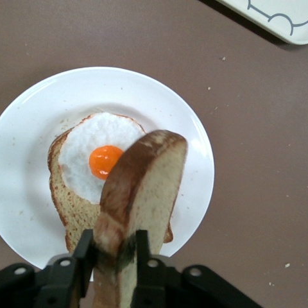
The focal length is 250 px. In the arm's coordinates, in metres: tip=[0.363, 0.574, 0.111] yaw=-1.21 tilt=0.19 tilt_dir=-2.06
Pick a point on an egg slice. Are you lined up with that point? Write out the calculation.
Egg slice: at (93, 176)
Spot straight below the gripper: (116, 245)
Error right in the picture ≈ -0.014 m
Error up in the picture ≈ 0.018 m
Picture right, in the arm's axes = (cos(yaw), sin(yaw)) = (cos(-1.21), sin(-1.21)) = (0.353, -0.936)
Picture up, in the arm's axes = (-sin(yaw), cos(yaw)) = (0.936, 0.353)
Move = error right × picture right + error up × picture up = -0.014 × (0.353, -0.936) + 0.018 × (0.936, 0.353) = (0.012, 0.019) m
Target = tip + move = (0.363, 0.574) + (0.012, 0.019) = (0.375, 0.593) m
Length of the move = √(0.012² + 0.019²) = 0.022 m
Lined up (within 0.02 m)? 0.022 ≥ 0.02, so no
